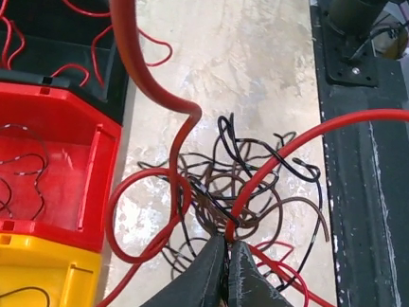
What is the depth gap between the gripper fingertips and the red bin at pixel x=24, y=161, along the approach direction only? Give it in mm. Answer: 167 mm
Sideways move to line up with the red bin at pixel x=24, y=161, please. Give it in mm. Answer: 200 mm left
